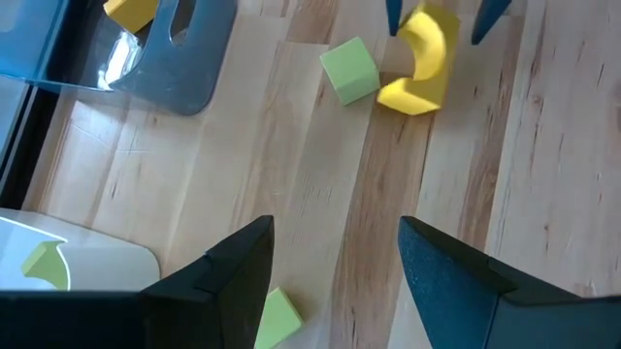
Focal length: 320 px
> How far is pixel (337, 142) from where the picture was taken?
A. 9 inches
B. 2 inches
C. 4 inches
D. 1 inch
A
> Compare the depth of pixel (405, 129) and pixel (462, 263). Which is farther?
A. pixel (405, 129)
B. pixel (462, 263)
A
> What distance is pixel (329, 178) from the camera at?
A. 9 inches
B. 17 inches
A
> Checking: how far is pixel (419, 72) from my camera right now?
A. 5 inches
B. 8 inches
B
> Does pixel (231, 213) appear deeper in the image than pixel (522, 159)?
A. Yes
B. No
A
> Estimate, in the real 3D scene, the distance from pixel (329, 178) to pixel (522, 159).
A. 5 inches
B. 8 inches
A
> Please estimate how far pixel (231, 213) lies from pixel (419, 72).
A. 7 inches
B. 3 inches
A
